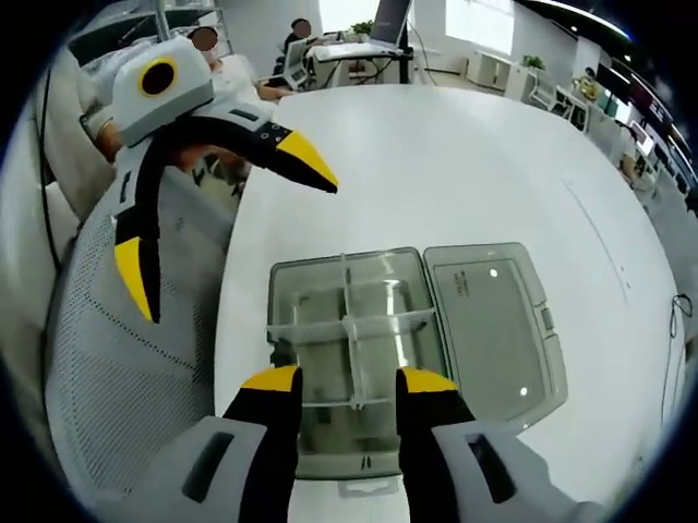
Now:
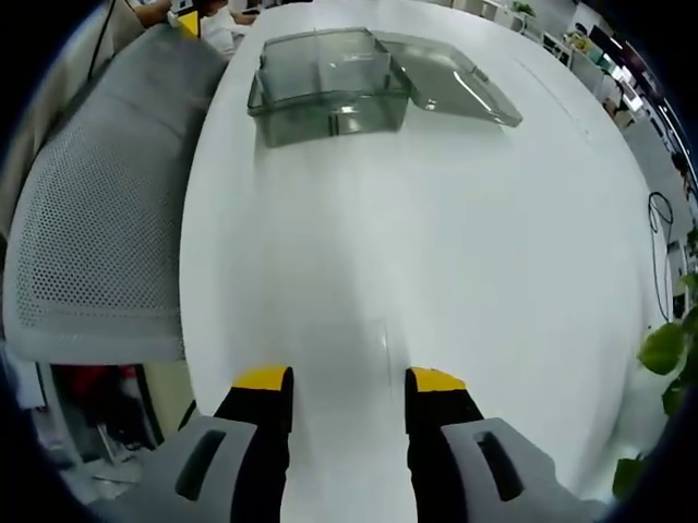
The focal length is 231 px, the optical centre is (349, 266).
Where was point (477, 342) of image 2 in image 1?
out of view
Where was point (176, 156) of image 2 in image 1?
[193, 396]
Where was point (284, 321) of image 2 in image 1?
out of view
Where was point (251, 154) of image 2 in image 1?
hidden
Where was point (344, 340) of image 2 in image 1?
out of view
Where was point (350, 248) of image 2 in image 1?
out of view
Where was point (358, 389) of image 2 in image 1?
out of view
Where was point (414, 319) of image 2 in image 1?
out of view
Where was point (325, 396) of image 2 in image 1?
out of view
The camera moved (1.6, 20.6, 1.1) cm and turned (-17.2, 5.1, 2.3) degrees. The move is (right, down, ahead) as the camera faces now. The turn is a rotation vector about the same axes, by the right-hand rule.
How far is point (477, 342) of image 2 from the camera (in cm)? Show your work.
Same point in image 1: out of view, so can't triangulate
Depth ~ 12.7 cm
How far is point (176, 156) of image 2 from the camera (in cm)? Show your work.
Same point in image 1: (193, 396)
Lens distortion: too large to triangulate
Depth ~ 17.6 cm
